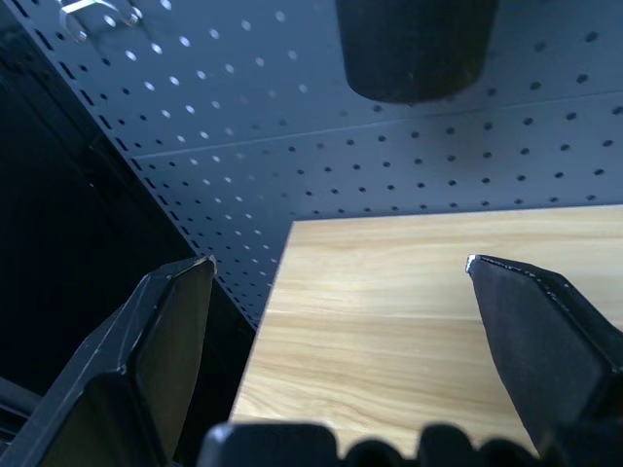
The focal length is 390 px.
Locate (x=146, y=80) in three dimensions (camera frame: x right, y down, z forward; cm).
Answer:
(-13.7, -12.9, 31.6)

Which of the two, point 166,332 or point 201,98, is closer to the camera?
point 166,332

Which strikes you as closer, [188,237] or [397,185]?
[397,185]

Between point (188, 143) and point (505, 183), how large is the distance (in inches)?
11.02

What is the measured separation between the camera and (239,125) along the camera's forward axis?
331 millimetres

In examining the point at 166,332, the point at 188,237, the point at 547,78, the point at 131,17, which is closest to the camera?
the point at 166,332

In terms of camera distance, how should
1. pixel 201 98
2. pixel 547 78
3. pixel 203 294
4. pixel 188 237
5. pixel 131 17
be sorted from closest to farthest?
pixel 203 294, pixel 547 78, pixel 131 17, pixel 201 98, pixel 188 237

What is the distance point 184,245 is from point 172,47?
29.0cm

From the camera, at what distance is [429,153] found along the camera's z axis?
298 millimetres

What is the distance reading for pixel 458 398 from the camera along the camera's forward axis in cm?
23.9

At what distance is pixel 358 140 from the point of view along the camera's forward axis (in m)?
0.306

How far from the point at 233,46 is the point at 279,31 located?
1.52 inches

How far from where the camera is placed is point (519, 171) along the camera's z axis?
0.289 meters

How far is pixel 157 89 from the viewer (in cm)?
32.1

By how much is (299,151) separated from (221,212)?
145mm

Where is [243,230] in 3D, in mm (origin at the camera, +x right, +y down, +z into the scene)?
(-78, -7, 444)

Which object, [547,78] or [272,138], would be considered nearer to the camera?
[547,78]

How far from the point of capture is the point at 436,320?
278mm

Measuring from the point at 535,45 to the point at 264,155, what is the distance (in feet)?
0.721

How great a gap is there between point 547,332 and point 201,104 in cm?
31.3

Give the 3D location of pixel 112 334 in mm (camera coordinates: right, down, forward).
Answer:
(-34, 17, 65)

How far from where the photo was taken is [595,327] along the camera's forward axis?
0.066 metres

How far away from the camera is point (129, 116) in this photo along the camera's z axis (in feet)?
1.166
